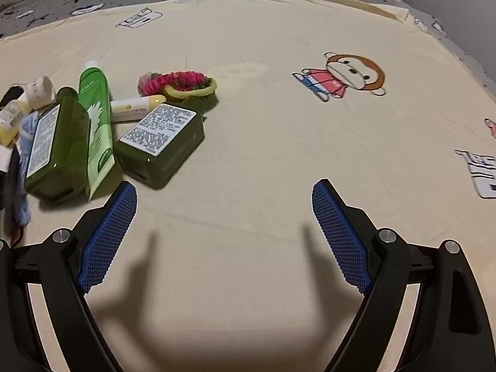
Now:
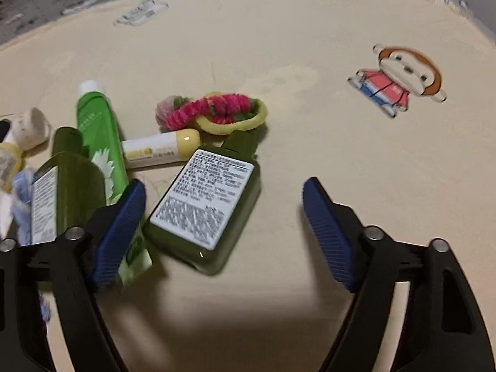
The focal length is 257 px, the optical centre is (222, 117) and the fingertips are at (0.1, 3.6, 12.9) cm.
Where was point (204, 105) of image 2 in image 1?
[171, 77]
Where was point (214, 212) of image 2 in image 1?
[162, 136]
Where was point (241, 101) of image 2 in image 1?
[198, 76]
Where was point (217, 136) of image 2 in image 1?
[178, 99]
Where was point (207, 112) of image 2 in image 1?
[173, 82]
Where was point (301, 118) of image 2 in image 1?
[245, 95]
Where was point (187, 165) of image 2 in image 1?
[152, 111]
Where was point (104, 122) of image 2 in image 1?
[100, 88]
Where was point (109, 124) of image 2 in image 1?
[103, 90]
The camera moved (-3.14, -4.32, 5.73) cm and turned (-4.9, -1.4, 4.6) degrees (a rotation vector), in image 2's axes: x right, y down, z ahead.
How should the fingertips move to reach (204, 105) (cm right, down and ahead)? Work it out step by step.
In image 1: (171, 77)
Lens distortion: small
With the camera's turn undone = (171, 77) rotated by (4.9, 1.4, -4.6) degrees = (173, 58)
Parallax in y = 58 - 105 = -47 px
Pixels from centre = 58 - 117 = -59 px
Depth = (focal length * move down - pixels from centre * move ahead) / parallax = (257 * (-4.32) - (-59) * 5.73) / (-47) = (-1110.24 - (-338.07)) / (-47) = -772.17 / (-47) = 16.4 cm
Right of the camera = (x - centre x) * depth / focal length = (204 - 222) * 16.4 / 257 = -1.1 cm
Down from the camera = (y - centre y) * depth / focal length = (105 - 117) * 16.4 / 257 = -0.8 cm
Offset = (right, down, depth) - fingertips = (-1.1, -0.8, 16.4) - (0.1, 3.6, 12.9) = (-1.2, -4.4, 3.5) cm
Would the fingertips close on that exact spot? no
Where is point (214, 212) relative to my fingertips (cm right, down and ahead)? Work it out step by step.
In image 1: (162, 136)
Lens distortion: small
With the camera's turn undone = (162, 136) rotated by (4.9, 1.4, -4.6) degrees = (170, 118)
Parallax in y = 118 - 212 = -94 px
Pixels from centre = 118 - 117 = 1 px
Depth = (focal length * move down - pixels from centre * move ahead) / parallax = (257 * (-4.32) - 1 * 5.73) / (-94) = (-1110.24 - 5.73) / (-94) = -1115.97 / (-94) = 11.9 cm
Right of the camera: about -0.4 cm
Down from the camera: about 4.6 cm
Offset = (right, down, depth) - fingertips = (-0.4, 4.6, 11.9) - (0.1, 3.6, 12.9) = (-0.5, 1.0, -1.0) cm
Would the fingertips close on that exact spot? yes
